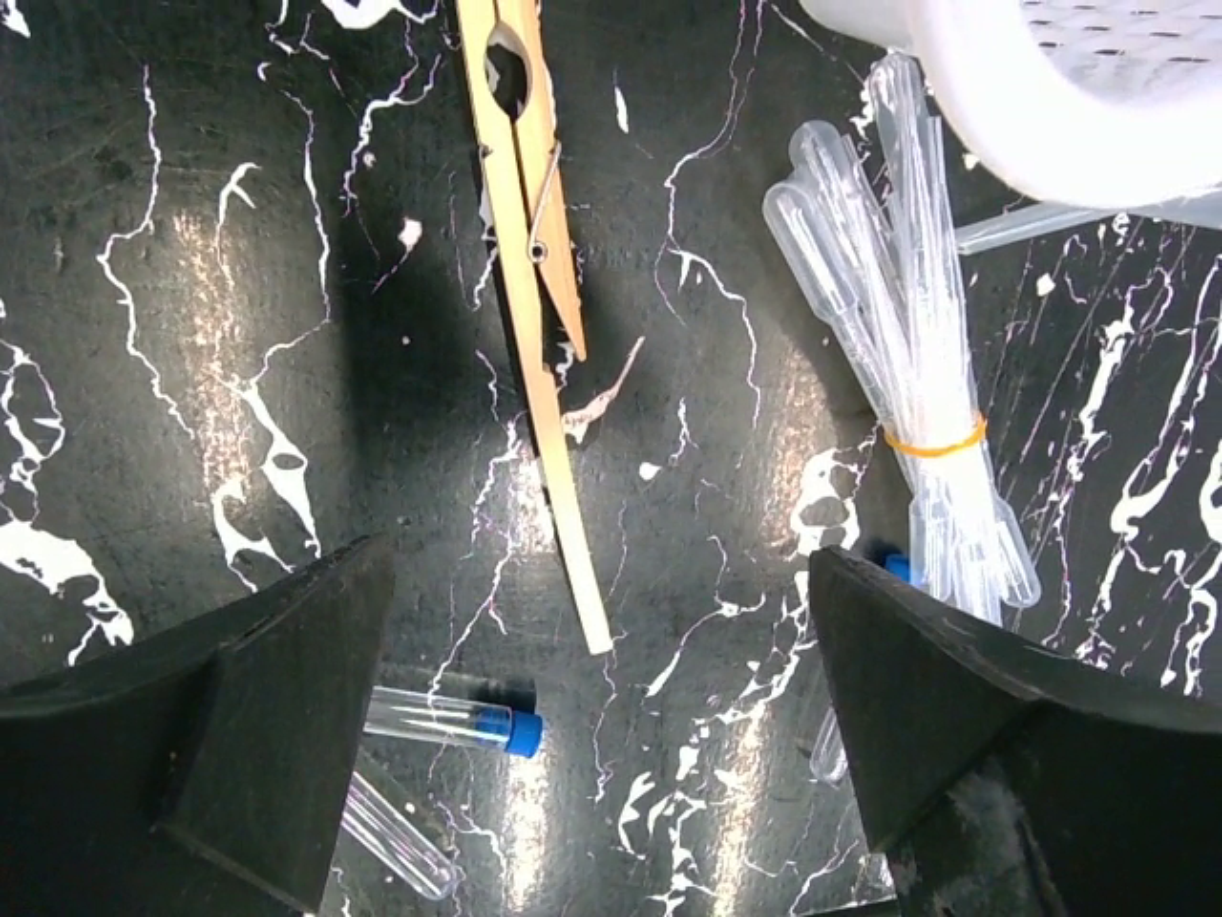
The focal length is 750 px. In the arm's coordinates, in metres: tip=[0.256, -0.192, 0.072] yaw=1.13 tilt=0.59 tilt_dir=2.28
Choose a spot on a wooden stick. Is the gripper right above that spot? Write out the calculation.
Wooden stick: pixel (489, 119)
Going straight down, the gripper lands at: (553, 474)
Offset right in the picture ≈ -0.015 m
Offset up in the picture ≈ 0.085 m
Picture right, in the arm's axes = (cos(yaw), sin(yaw)) = (cos(1.13), sin(1.13)) = (0.427, 0.904)
Picture up, in the arm's axes = (-sin(yaw), cos(yaw)) = (-0.904, 0.427)
Move = offset right × picture right + offset up × picture up = -0.015 × (0.427, 0.904) + 0.085 × (-0.904, 0.427) = (-0.083, 0.023) m
New position = tip + move = (0.256, -0.192) + (-0.083, 0.023) = (0.173, -0.169) m
Length of the move = √((-0.083)² + 0.023²) = 0.086 m
Lined up (within 0.02 m)? 0.086 ≥ 0.02, so no
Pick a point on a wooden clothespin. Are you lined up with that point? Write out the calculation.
Wooden clothespin: pixel (520, 151)
Going straight down, the gripper lands at: (553, 474)
Offset right in the picture ≈ -0.008 m
Offset up in the picture ≈ 0.079 m
Picture right, in the arm's axes = (cos(yaw), sin(yaw)) = (cos(1.13), sin(1.13)) = (0.427, 0.904)
Picture up, in the arm's axes = (-sin(yaw), cos(yaw)) = (-0.904, 0.427)
Move = offset right × picture right + offset up × picture up = -0.008 × (0.427, 0.904) + 0.079 × (-0.904, 0.427) = (-0.075, 0.027) m
New position = tip + move = (0.256, -0.192) + (-0.075, 0.027) = (0.181, -0.165) m
Length of the move = √((-0.075)² + 0.027²) = 0.080 m
Lined up (within 0.02 m)? 0.080 ≥ 0.02, so no
